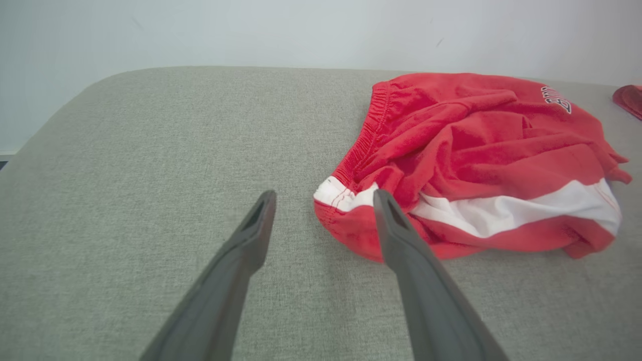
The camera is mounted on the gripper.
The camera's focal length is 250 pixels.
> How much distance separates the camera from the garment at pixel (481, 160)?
187 mm
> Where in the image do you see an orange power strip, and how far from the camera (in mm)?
No orange power strip in this image
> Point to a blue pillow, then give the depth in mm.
No blue pillow in view
